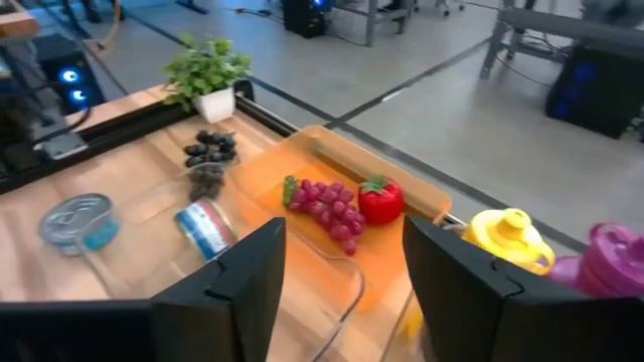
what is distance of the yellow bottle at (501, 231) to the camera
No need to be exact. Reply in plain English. Looking through the camera, the yellow bottle at (501, 231) is about 218 millimeters away.
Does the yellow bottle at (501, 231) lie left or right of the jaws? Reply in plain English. The yellow bottle at (501, 231) lies to the gripper's right.
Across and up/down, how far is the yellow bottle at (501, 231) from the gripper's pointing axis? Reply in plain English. To center the yellow bottle at (501, 231) on the tool axis, the gripper moves 110 millimeters right and 54 millimeters down.
